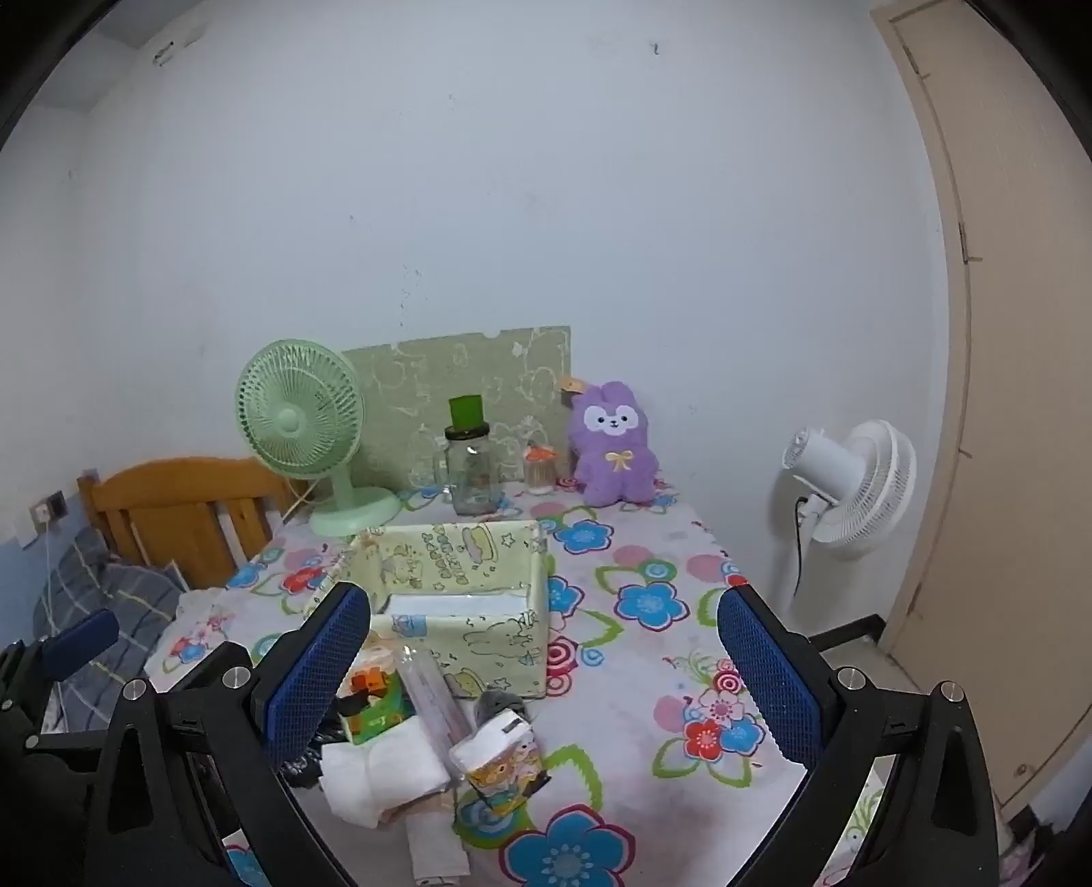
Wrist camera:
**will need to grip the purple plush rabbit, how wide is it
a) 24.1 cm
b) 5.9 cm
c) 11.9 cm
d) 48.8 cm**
c)

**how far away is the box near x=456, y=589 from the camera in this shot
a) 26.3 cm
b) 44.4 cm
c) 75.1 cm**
b)

